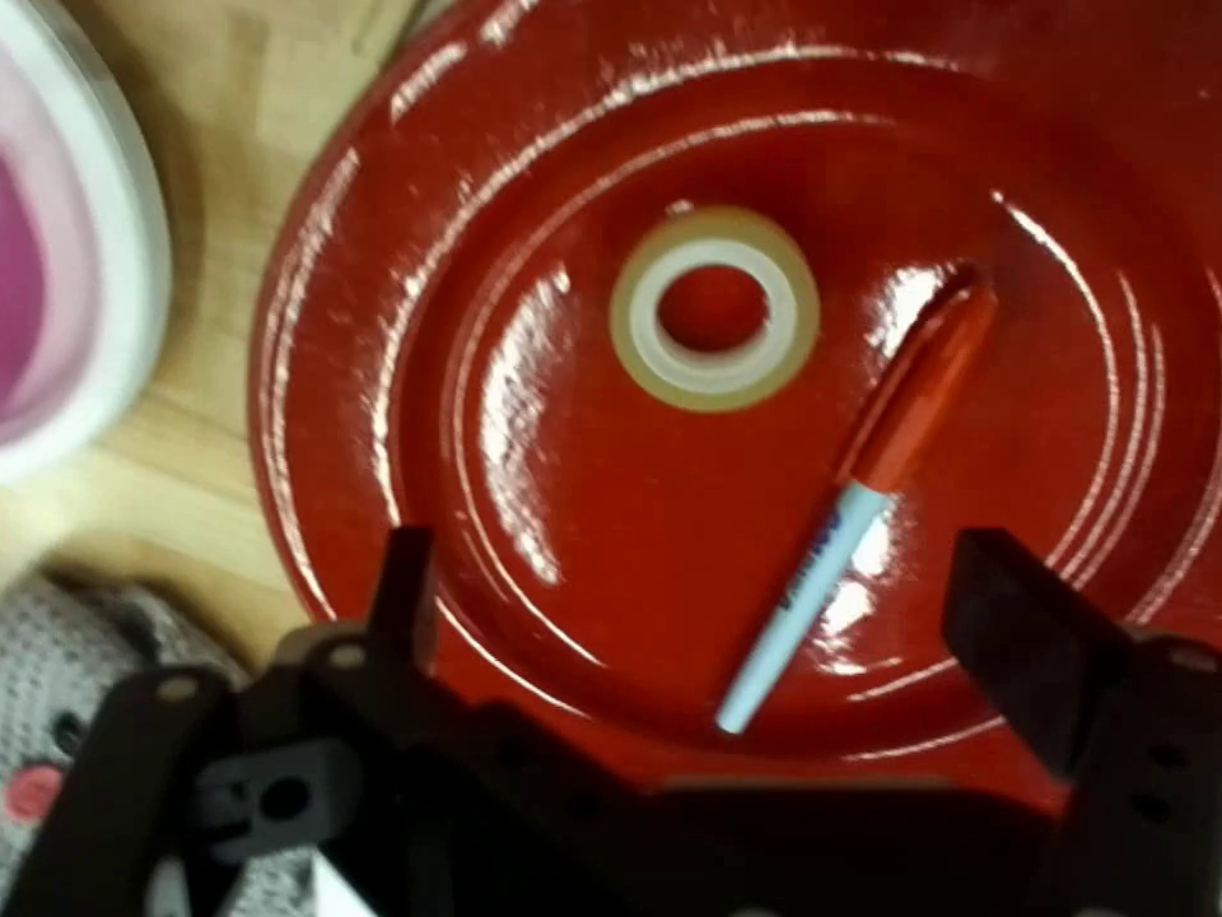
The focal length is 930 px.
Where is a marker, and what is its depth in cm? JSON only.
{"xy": [924, 377], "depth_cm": 21.3}
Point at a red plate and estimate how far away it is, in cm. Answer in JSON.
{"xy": [1083, 142], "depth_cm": 19.0}
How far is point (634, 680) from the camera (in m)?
0.28
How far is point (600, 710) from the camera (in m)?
0.28
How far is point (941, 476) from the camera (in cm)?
23.1
